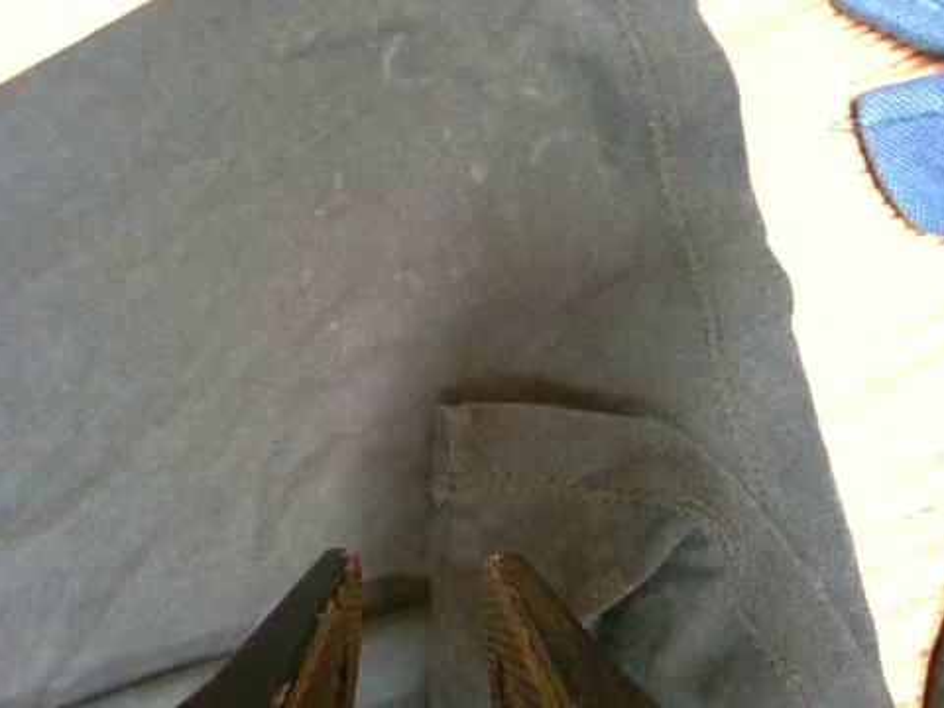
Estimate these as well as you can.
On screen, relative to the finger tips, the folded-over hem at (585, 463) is higher.
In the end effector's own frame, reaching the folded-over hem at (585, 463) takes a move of 4.1 centimetres right, 2.0 centimetres down and 6.2 centimetres forward.
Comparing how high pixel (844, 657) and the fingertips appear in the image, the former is lower.
